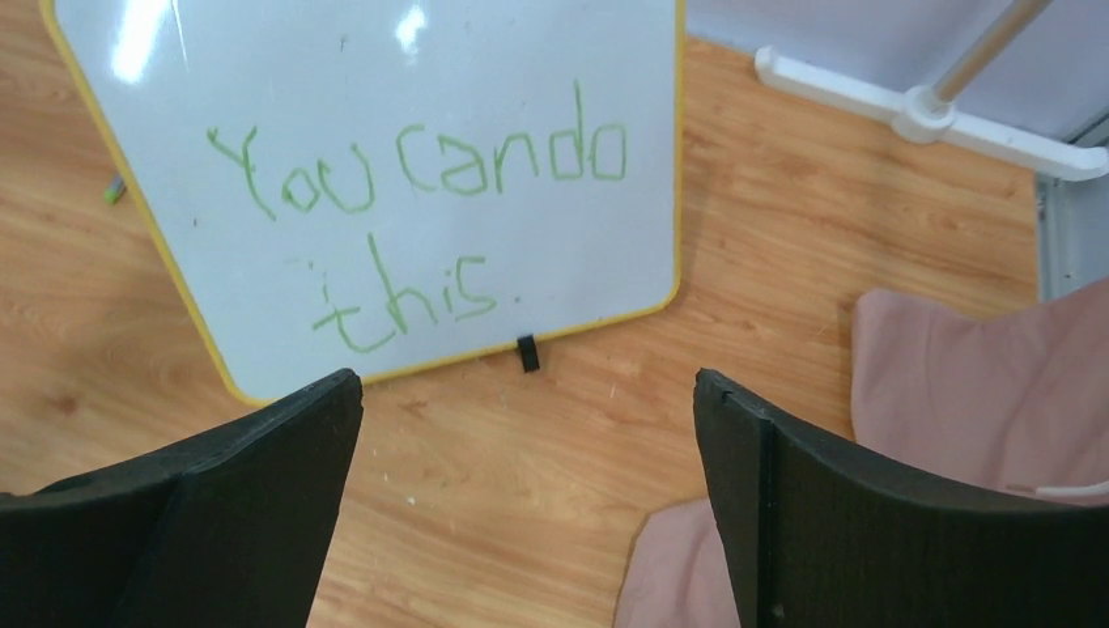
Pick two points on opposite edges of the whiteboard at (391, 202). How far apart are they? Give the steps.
True size ≈ 35.0 cm
Edge pixels: (137, 202), (676, 202)
Apparent size = 676 - 137 = 539 px
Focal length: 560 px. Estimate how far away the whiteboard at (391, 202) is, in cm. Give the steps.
Depth = focal length * true size / apparent size = 560 * 35.0 / 539 = 36.4 cm
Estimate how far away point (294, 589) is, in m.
0.111
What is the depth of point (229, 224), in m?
0.343
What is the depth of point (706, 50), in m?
0.631
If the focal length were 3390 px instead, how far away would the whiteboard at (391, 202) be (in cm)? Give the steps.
Depth = focal length * true size / apparent size = 3390 * 35.0 / 539 = 220.1 cm
